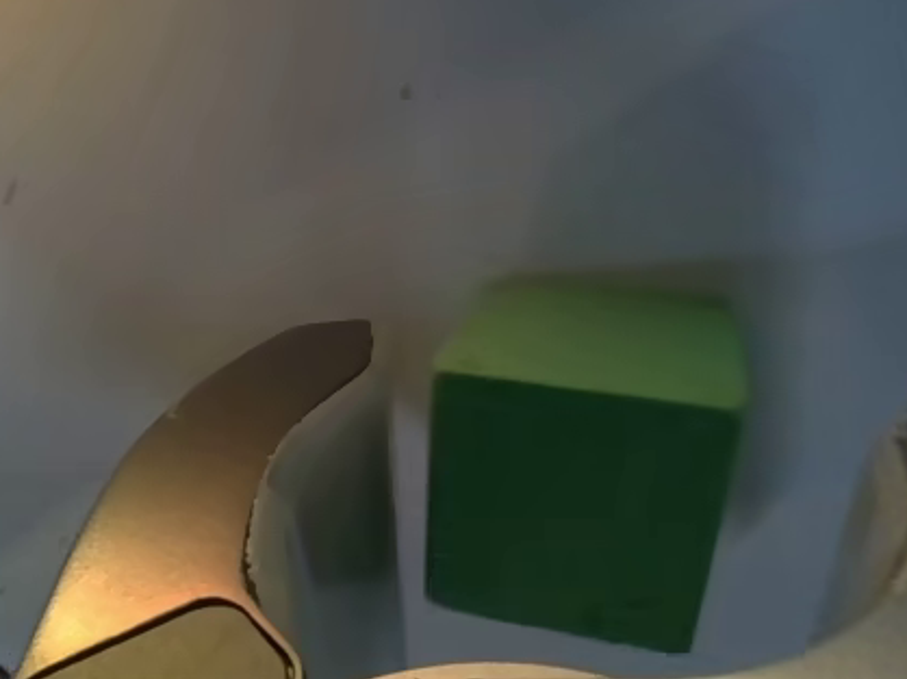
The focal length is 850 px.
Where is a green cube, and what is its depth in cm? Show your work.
Pixel: (589, 404)
Edge pixels: (433, 429), (727, 483)
Apparent span = √((727 − 433)² + (483 − 429)²) = 299 px
Real span ≈ 3.6 cm
Distance from the camera = focal length × real span ÷ apparent span = 850 × 3.6 ÷ 299 = 10.2 cm
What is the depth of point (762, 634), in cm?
15.8
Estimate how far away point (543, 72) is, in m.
0.126
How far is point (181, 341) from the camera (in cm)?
17.0
